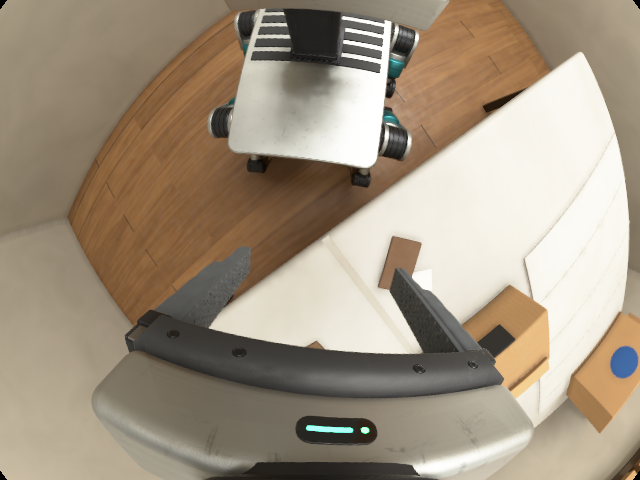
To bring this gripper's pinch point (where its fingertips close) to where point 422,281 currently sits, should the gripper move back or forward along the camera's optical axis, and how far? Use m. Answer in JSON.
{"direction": "forward", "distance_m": 0.221}

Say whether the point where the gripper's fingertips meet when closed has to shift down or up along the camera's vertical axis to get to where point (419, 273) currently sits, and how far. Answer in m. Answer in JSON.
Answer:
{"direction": "down", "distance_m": 0.037}

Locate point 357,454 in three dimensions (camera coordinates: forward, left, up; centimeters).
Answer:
(3.6, -0.8, -4.6)

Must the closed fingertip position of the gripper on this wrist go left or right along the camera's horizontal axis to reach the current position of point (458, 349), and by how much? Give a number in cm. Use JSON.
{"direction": "right", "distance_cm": 6.5}

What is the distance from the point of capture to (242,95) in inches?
18.66

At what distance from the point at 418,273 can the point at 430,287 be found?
0.044 m

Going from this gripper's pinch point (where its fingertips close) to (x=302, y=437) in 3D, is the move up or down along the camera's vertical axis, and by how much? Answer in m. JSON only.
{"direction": "down", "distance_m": 0.016}

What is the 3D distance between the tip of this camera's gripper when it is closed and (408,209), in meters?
0.259

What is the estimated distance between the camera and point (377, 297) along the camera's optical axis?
0.439m

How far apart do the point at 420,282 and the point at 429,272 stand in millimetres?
26

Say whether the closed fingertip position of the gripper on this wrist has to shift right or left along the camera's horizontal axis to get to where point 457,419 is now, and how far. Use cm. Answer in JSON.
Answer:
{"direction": "right", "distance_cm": 3.5}

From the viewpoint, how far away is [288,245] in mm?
1163

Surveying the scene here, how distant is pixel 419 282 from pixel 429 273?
0.086 ft

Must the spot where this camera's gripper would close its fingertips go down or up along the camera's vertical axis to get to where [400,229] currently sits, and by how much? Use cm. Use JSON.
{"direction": "up", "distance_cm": 4.6}

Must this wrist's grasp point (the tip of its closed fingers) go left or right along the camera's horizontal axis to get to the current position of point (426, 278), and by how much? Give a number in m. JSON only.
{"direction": "right", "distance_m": 0.205}

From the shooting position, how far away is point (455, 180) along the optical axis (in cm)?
38.3

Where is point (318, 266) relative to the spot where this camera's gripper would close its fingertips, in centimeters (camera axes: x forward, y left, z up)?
(21.9, 0.5, -2.1)

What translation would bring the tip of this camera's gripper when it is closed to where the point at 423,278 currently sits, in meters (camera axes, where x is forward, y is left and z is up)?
(0.219, -0.198, -0.047)

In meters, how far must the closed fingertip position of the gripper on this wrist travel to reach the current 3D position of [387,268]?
0.240

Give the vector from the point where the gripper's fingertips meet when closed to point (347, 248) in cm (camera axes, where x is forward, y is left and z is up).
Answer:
(21.0, -4.6, 1.2)
